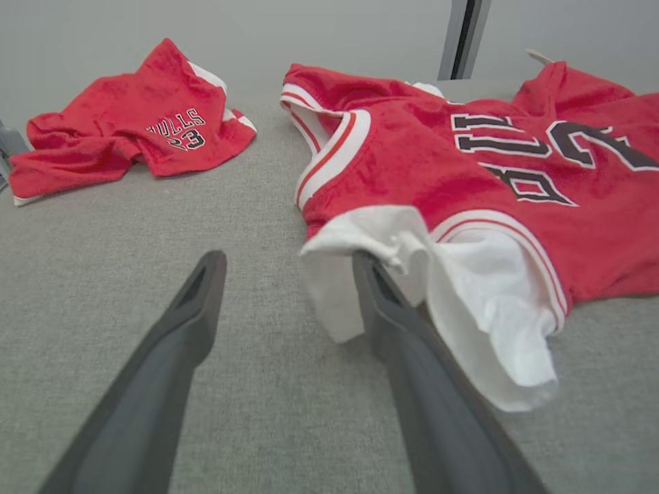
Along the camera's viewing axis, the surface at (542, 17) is 68.1 cm out.
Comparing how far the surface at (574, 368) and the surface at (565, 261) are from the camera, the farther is the surface at (565, 261).
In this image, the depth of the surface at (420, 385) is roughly 6.5 cm.
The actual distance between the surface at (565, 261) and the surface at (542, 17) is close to 73.0 cm.
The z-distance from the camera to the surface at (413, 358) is 7.0 cm.
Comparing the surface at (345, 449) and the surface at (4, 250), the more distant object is the surface at (4, 250).
